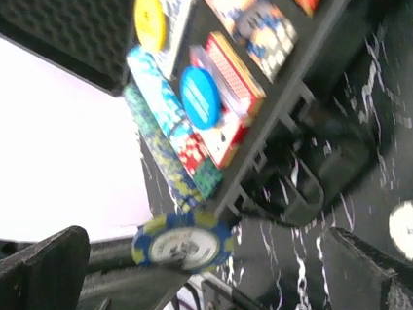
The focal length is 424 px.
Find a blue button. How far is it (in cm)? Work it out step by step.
Pixel: (201, 98)
Opposite edges: (186, 68), (214, 126)
Span in pixels = √((214 − 186)² + (126 − 68)²) = 64 px
Physical span ≈ 5.2 cm
Distance from the camera = focal length × physical span / span in pixels = 424 × 5.2 / 64 = 34.5 cm
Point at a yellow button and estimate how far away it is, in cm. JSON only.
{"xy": [149, 20], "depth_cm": 37.1}
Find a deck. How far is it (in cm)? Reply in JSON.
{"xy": [233, 72], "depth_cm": 30.7}
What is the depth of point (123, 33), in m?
0.479
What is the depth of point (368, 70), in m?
0.282
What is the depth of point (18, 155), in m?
0.638
